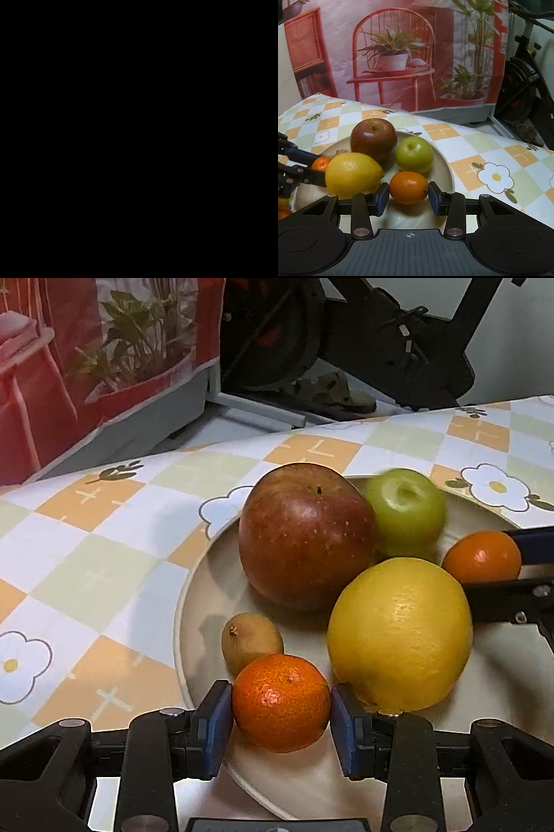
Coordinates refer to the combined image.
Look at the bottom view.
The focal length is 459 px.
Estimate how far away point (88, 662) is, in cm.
19.8
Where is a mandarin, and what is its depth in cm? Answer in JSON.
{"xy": [282, 703], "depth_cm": 14.1}
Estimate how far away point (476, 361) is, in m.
1.15
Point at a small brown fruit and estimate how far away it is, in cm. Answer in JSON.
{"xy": [253, 641], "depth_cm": 17.2}
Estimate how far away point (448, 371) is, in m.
0.96
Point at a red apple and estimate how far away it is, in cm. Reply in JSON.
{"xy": [305, 536], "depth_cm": 18.0}
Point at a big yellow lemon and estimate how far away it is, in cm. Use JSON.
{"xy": [403, 632], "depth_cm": 15.0}
